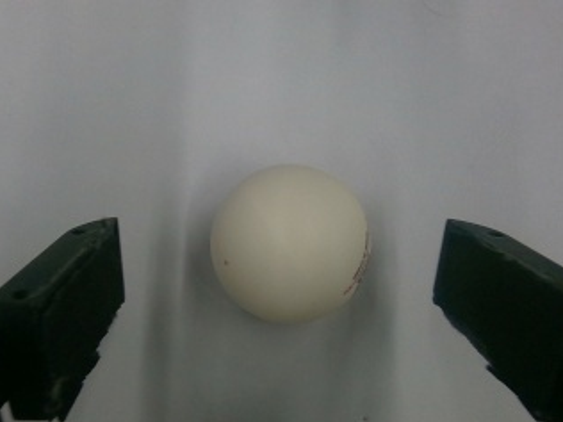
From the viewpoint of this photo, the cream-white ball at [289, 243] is 3.4 inches away.
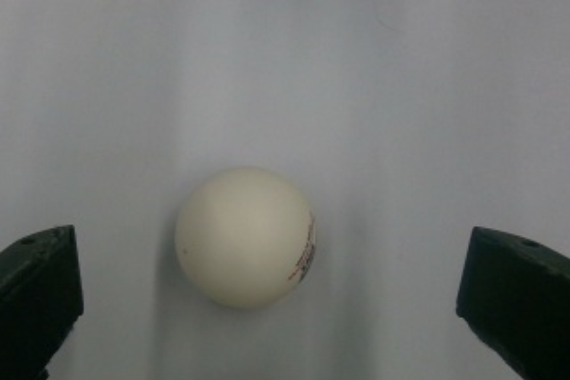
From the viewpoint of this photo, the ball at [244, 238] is 3.8 inches away.
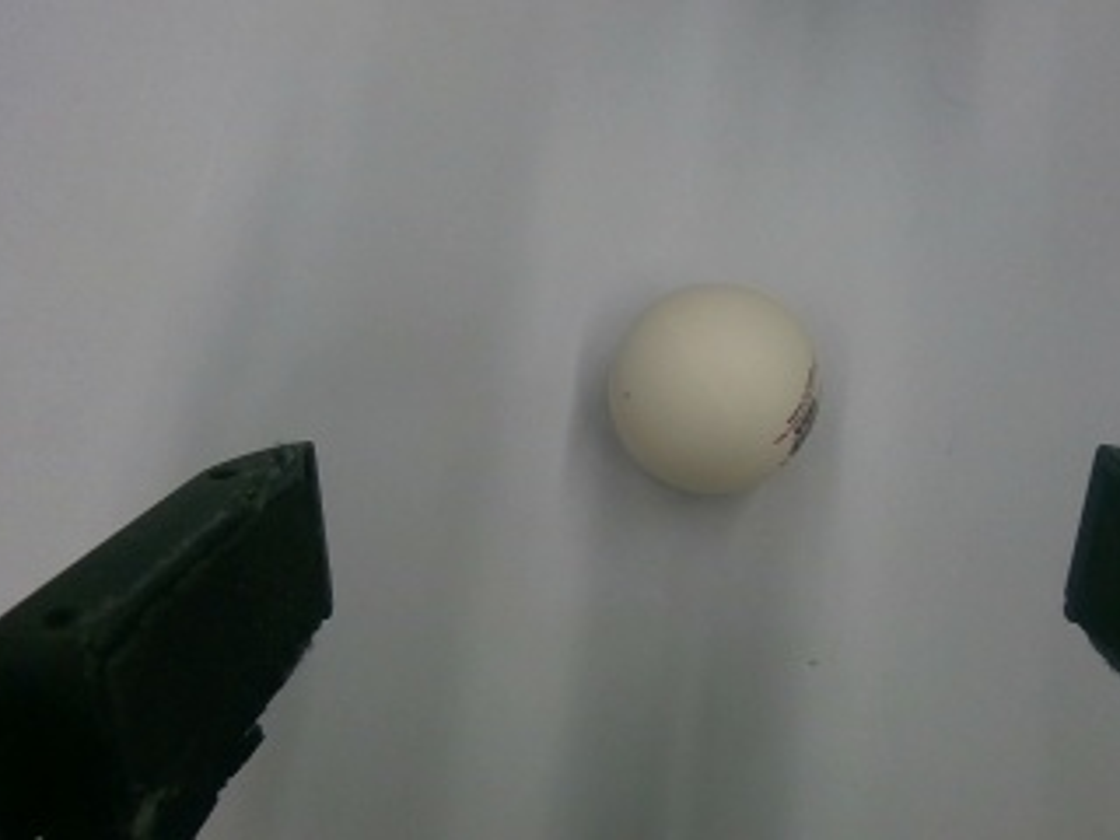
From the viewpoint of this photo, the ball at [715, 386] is 5.2 inches away.
